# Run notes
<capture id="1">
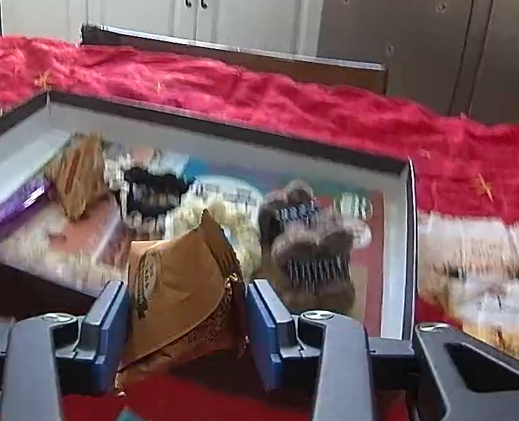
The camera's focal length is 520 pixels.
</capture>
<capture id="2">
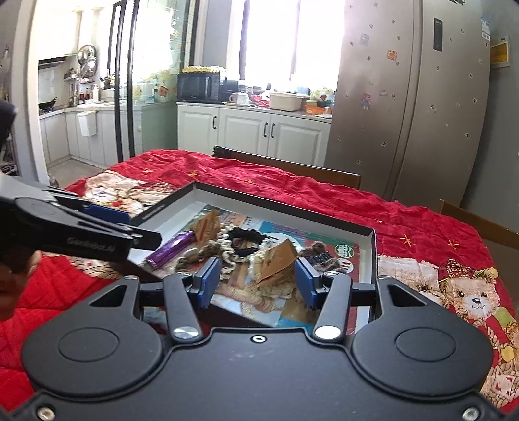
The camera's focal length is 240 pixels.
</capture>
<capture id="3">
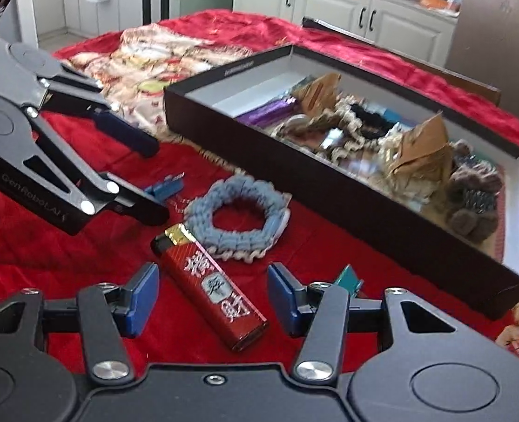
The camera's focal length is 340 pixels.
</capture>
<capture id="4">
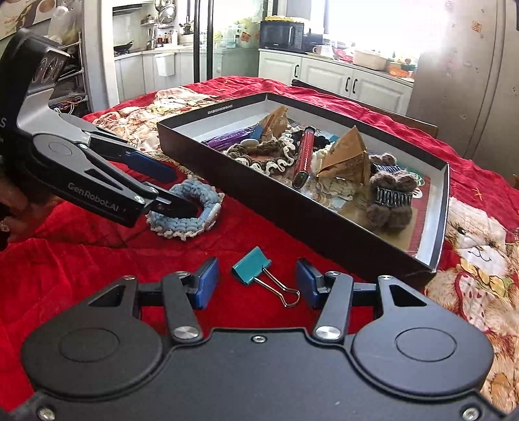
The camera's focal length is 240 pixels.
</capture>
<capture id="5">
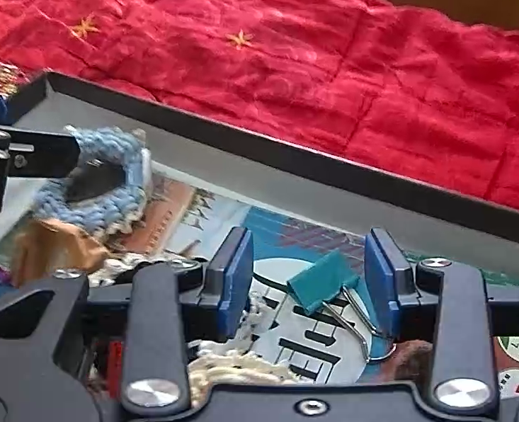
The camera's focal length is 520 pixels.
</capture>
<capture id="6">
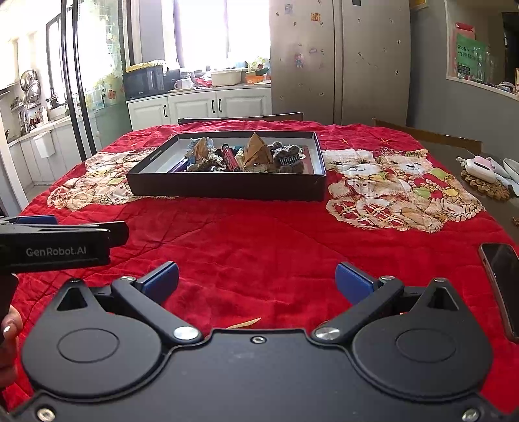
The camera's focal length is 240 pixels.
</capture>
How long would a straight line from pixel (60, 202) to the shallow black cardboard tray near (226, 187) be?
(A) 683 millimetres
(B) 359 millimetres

B

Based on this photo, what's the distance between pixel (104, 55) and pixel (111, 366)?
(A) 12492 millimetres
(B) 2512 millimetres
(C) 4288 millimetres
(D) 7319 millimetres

B

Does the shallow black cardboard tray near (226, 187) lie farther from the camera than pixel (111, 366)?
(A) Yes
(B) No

A

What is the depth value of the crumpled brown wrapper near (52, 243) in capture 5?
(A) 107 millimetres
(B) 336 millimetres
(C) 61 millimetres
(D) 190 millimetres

D

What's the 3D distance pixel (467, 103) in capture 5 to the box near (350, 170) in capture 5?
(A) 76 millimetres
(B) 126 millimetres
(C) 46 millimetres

B

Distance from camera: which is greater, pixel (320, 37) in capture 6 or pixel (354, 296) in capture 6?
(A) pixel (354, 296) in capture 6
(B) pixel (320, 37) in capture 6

B

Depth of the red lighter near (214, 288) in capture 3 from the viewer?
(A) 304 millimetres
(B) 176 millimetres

B

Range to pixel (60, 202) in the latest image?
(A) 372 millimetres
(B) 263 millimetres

A

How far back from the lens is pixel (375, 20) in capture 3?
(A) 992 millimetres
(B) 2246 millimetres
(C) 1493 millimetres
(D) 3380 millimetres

C

